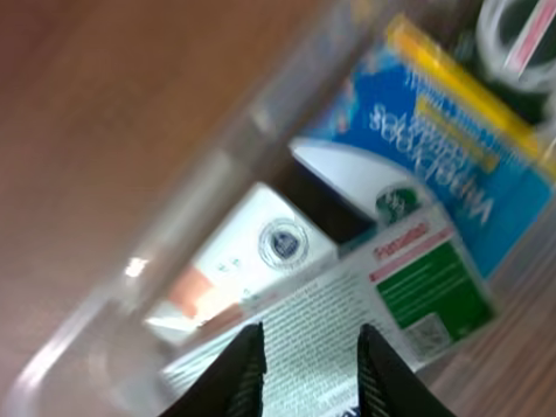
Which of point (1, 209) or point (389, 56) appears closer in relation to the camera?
point (389, 56)

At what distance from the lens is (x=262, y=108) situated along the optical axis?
21.0 centimetres

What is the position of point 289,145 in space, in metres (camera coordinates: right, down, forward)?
(0.007, -0.035, 0.209)

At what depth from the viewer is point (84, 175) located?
8.53 inches

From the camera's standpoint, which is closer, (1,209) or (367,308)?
(367,308)

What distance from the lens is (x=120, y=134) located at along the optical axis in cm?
21.5

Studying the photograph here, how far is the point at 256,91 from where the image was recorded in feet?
0.690

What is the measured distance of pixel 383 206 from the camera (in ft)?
0.561

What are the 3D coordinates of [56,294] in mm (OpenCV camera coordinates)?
(-121, 47, 218)

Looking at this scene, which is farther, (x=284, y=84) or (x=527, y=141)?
(x=284, y=84)

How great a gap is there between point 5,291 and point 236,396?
0.682 ft

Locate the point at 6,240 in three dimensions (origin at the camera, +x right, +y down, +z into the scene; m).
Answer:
(-0.147, 0.017, 0.220)

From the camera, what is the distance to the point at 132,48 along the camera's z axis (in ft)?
0.704

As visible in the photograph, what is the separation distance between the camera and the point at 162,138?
214 mm

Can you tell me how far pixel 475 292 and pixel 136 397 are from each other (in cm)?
18.7

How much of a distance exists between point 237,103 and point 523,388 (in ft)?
0.750

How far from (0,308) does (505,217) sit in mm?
268

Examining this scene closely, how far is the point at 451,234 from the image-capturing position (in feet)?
0.540

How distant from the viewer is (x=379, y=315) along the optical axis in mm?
162

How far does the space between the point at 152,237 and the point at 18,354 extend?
0.098 meters

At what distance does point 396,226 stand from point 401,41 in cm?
8.8
